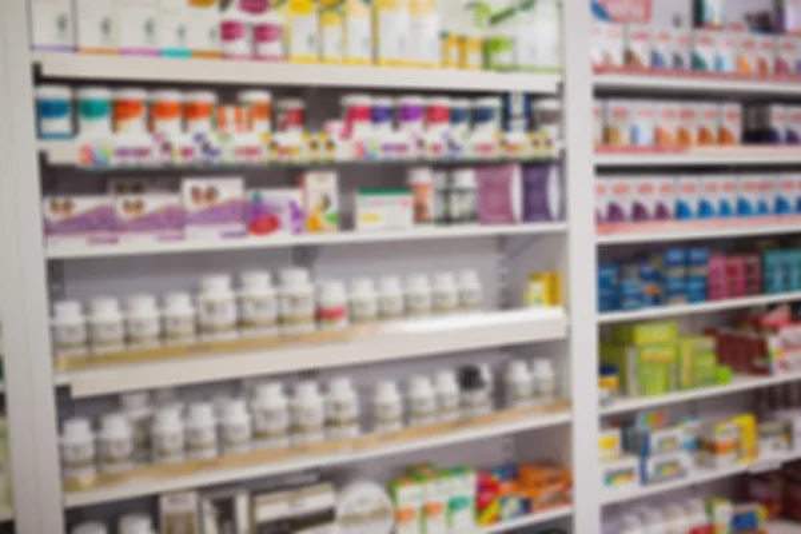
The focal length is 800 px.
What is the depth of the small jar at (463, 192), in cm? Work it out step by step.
Endpoints: (463, 168), (463, 222)
True size ≈ 19.8 cm
Size in pixels = 222 - 168 = 54 px
Depth = focal length * true size / size in pixels = 800 * 19.8 / 54 = 293.3 cm
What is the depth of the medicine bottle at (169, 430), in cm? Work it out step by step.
Endpoints: (167, 405), (167, 462)
True size ≈ 17.8 cm
Size in pixels = 462 - 405 = 57 px
Depth = focal length * true size / size in pixels = 800 * 17.8 / 57 = 249.8 cm
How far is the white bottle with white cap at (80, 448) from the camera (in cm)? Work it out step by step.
Endpoints: (75, 417), (81, 487)
True size ≈ 21.3 cm
Size in pixels = sqrt((81 - 75)^2 + (487 - 417)^2) = 70 px
Depth = focal length * true size / size in pixels = 800 * 21.3 / 70 = 243.4 cm
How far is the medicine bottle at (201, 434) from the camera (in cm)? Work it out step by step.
Endpoints: (200, 402), (202, 459)
True size ≈ 18.2 cm
Size in pixels = sqrt((202 - 200)^2 + (459 - 402)^2) = 57 px
Depth = focal length * true size / size in pixels = 800 * 18.2 / 57 = 255.4 cm
